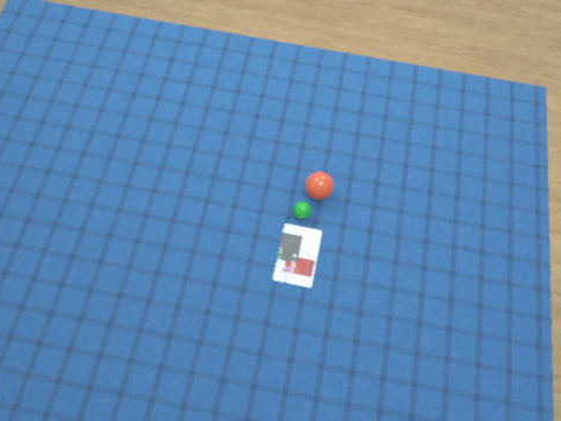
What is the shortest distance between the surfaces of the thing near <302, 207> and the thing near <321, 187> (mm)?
Approx. 13 mm.
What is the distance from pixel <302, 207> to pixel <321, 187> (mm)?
Approx. 40 mm.
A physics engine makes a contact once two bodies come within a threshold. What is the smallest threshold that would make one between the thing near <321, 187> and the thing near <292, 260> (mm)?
Approx. 44 mm.
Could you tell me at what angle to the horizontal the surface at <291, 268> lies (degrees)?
Approx. 0°.
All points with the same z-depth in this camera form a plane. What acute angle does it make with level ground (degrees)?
Approx. 25°.
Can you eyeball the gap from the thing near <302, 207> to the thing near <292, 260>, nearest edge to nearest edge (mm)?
Approx. 11 mm.
